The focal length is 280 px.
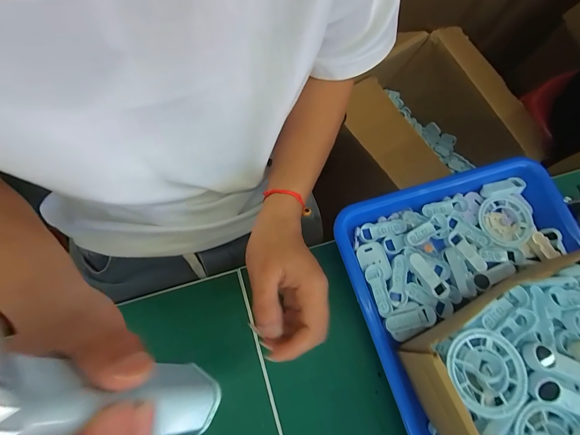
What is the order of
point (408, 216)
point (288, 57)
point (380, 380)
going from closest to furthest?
point (288, 57) < point (380, 380) < point (408, 216)

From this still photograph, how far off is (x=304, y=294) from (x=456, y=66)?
2.292 ft

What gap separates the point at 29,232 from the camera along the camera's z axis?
21.3 cm

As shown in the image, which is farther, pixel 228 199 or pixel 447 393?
pixel 228 199

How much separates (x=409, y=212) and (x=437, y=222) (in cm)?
3.1

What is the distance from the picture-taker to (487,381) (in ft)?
0.650

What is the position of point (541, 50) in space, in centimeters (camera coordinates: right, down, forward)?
(80.5, -53.2, 91.6)

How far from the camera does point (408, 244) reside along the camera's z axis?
0.939 feet

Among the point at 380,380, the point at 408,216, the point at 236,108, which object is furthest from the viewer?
the point at 408,216

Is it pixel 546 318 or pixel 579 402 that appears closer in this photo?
pixel 579 402

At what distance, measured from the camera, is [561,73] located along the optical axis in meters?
0.838

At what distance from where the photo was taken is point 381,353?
242mm

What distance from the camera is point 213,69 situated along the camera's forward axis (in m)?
0.207

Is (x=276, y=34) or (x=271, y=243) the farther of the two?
(x=271, y=243)

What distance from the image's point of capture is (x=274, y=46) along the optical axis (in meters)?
0.202

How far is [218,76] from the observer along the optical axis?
211 millimetres

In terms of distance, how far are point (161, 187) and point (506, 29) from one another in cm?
124.1

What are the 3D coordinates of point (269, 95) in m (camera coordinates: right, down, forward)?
(-0.016, -0.094, 0.226)

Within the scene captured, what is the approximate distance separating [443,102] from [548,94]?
1.432 feet

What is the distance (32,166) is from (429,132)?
838 mm

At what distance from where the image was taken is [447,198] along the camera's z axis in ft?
1.023

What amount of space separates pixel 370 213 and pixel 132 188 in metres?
0.227

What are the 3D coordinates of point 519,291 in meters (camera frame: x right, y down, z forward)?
(0.191, 0.062, 0.231)
